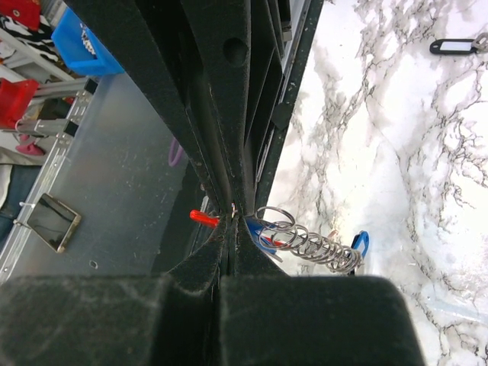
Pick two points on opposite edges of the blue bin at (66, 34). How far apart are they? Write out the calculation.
Actual size ≈ 14.5 cm
Edge pixels: (58, 25), (102, 75)
Apparent size = sqrt((102 - 58)^2 + (75 - 25)^2) = 67 px
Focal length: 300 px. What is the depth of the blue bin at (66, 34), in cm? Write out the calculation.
Depth = focal length * actual size / apparent size = 300 * 14.5 / 67 = 64.9 cm
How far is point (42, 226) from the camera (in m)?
0.609
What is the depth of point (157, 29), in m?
0.092
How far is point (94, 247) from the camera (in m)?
0.521
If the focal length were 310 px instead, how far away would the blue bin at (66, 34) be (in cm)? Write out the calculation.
Depth = focal length * actual size / apparent size = 310 * 14.5 / 67 = 67.1 cm
